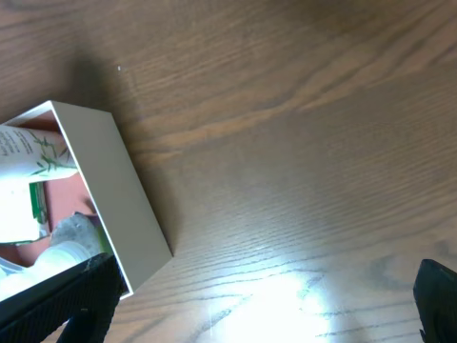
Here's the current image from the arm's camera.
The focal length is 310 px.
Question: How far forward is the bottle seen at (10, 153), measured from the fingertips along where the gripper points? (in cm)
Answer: 16.3

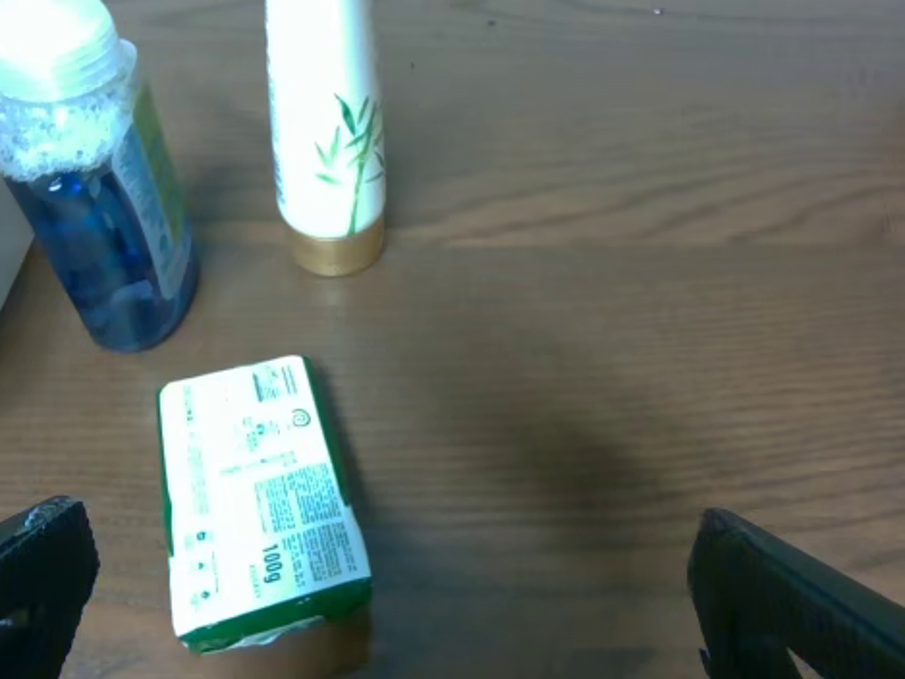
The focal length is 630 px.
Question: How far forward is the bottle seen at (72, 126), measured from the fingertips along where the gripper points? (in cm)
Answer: 13.1

